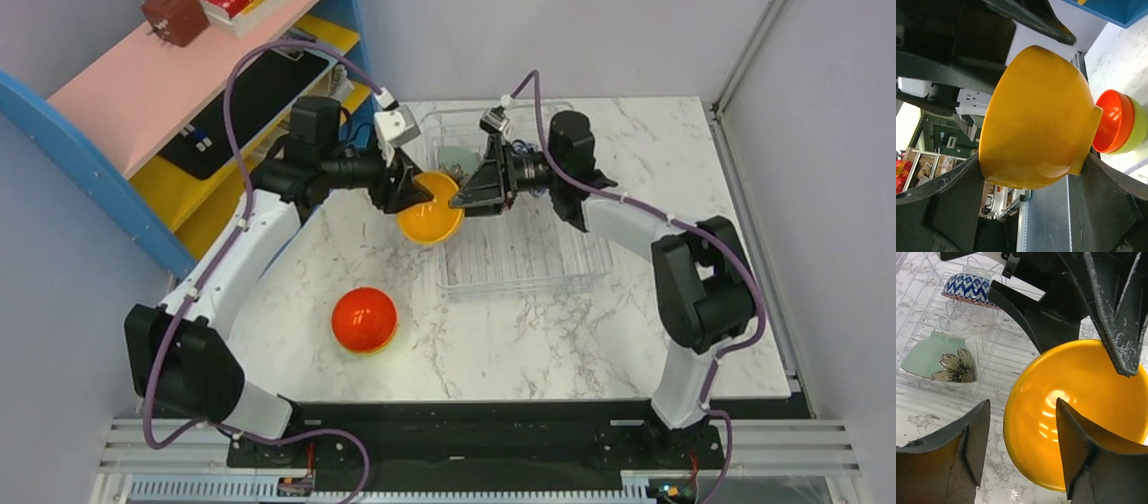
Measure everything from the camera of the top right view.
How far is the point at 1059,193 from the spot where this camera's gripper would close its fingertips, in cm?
50.9

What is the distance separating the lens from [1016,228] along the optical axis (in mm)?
1085

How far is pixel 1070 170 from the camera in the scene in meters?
0.134

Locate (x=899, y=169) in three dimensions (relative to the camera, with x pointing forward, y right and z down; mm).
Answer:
(3788, -2173, 774)

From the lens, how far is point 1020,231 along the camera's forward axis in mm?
842

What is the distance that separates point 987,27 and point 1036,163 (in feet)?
0.401

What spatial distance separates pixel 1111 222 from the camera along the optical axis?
0.266ft

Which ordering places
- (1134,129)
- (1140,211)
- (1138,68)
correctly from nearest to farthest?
(1140,211) → (1134,129) → (1138,68)

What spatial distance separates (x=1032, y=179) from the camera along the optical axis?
0.416ft

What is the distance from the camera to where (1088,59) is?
2.115ft

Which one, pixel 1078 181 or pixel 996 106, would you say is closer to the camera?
pixel 996 106

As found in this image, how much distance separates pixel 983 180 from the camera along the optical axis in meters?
0.132

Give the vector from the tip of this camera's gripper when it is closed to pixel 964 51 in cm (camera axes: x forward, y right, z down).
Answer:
(3.0, -5.8, -8.4)

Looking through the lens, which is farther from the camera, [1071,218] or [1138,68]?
[1071,218]

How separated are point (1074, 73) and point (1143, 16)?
43.0 cm

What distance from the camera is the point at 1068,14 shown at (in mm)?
624

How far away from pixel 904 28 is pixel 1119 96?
296 mm

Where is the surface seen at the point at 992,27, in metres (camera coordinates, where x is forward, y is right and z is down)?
(0.173, -0.025, -0.083)

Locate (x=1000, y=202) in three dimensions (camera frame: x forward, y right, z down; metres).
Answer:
(1.298, -0.132, 0.480)

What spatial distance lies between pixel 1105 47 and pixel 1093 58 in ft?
0.191

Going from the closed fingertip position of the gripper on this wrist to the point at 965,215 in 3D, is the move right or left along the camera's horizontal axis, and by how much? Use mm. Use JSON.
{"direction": "left", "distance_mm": 36}

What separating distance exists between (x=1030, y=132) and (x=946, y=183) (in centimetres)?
5.0

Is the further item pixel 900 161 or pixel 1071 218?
pixel 900 161

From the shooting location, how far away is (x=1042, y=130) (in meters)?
0.116

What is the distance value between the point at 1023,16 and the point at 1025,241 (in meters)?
0.857

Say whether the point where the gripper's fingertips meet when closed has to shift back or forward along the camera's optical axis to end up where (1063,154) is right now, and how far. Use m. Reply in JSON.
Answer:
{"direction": "back", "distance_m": 0.027}

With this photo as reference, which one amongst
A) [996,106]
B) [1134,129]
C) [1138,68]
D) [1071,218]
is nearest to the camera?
[996,106]
